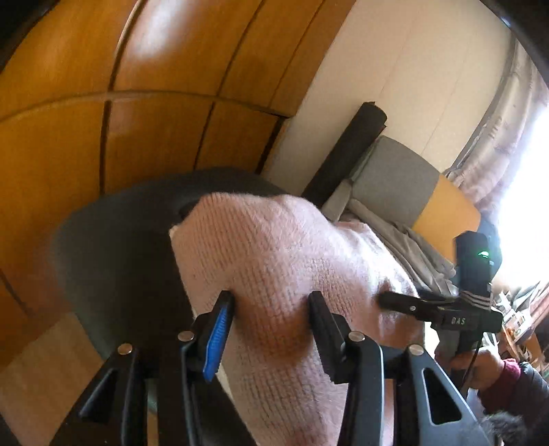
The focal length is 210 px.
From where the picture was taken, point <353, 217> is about 86 cm away.
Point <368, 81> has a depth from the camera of 86 cm.
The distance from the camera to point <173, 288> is 24 cm.
